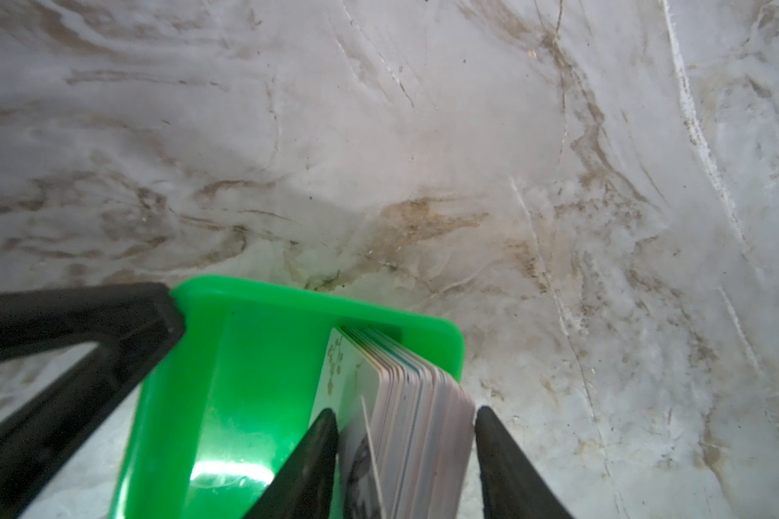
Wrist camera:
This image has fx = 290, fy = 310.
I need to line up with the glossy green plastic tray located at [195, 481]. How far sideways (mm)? left by 82
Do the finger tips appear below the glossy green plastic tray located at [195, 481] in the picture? no
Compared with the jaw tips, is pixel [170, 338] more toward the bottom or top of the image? top
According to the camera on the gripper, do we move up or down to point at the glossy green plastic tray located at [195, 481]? down
